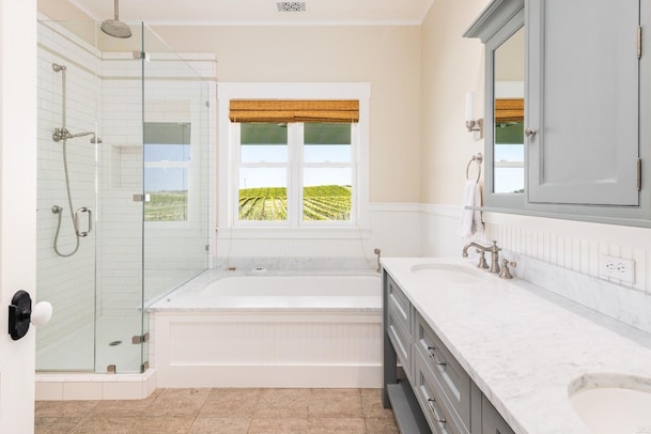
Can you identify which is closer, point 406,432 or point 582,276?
point 582,276

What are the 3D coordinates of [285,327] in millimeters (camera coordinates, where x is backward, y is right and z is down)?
(-2523, -245, 686)

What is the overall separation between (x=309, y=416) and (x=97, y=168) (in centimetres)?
198

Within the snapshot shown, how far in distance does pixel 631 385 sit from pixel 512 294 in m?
0.71

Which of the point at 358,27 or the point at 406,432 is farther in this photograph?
the point at 358,27

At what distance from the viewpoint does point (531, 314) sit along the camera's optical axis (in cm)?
125

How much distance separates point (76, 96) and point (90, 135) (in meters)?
0.29

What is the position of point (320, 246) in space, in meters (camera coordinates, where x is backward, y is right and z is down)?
(-3.65, -0.05, 0.26)

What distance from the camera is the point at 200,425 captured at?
212 centimetres

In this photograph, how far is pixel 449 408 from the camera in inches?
43.0

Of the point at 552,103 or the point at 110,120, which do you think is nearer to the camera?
the point at 552,103

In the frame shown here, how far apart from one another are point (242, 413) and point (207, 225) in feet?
5.88

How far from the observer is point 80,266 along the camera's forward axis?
2.67m

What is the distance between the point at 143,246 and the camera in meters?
2.60

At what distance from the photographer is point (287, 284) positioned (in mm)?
3377

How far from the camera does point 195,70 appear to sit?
354 centimetres

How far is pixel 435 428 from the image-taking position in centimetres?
126

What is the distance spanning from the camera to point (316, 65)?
141 inches

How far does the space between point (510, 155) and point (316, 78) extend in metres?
2.28

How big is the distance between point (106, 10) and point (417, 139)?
2.81 m

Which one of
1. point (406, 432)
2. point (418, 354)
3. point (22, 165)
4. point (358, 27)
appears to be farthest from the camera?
point (358, 27)

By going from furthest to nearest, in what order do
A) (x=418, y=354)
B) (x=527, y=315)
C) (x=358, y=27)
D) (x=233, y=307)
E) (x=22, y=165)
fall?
(x=358, y=27) > (x=233, y=307) > (x=418, y=354) > (x=527, y=315) > (x=22, y=165)

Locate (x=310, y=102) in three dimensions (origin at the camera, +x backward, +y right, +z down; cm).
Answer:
(-359, -13, -101)
